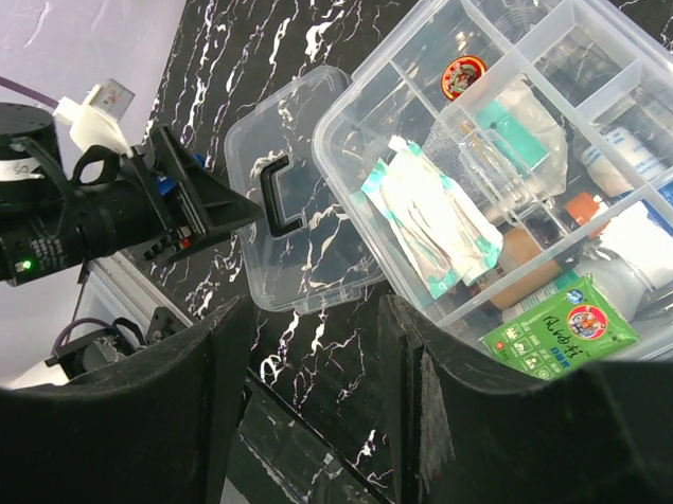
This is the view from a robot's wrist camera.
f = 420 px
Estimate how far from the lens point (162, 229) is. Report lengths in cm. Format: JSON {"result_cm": 34.8}
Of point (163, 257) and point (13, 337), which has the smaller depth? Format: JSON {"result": "point (163, 257)"}
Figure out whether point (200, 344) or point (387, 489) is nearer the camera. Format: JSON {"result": "point (200, 344)"}
